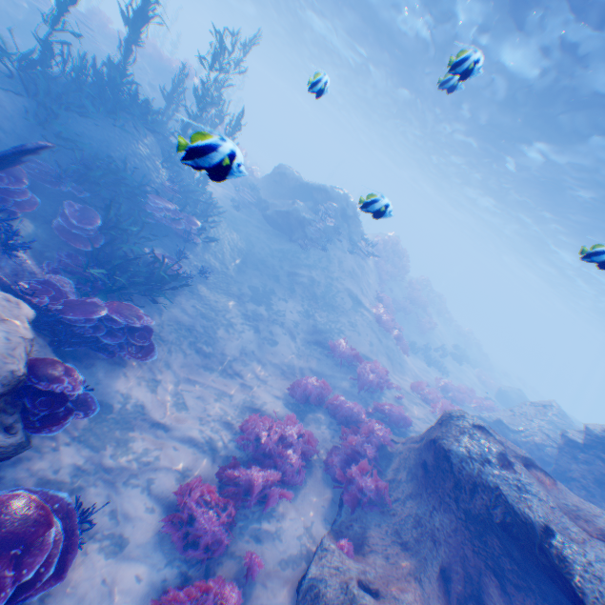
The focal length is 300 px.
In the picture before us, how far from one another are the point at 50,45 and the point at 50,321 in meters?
8.01

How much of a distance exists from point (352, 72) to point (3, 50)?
26.1 m

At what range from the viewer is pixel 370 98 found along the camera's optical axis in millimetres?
29316

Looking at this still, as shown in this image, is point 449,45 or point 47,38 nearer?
point 47,38

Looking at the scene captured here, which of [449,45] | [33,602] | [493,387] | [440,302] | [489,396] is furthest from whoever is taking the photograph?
[440,302]

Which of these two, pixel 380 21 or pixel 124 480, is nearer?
pixel 124 480

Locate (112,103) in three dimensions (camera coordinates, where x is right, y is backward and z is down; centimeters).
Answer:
(-612, -983, -643)

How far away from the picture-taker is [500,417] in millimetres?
13847

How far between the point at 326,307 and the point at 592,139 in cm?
1348

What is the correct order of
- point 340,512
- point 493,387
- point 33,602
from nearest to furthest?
point 33,602, point 340,512, point 493,387

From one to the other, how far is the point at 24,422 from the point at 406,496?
7536mm

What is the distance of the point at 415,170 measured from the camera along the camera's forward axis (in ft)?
136

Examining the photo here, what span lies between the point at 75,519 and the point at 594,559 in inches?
295

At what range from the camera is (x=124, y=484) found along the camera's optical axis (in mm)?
5780

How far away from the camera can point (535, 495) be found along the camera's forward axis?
5.50m

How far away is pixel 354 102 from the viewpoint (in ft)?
112

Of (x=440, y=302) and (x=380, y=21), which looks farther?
(x=440, y=302)

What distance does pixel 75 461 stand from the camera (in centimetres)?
547

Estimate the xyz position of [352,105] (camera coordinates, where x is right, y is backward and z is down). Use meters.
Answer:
(5.94, -35.86, -23.23)

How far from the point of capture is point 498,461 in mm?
6226

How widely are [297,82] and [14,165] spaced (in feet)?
171

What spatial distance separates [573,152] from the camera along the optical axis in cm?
1470

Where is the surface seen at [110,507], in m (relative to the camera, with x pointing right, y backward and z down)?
(-3.37, -5.38, 3.61)
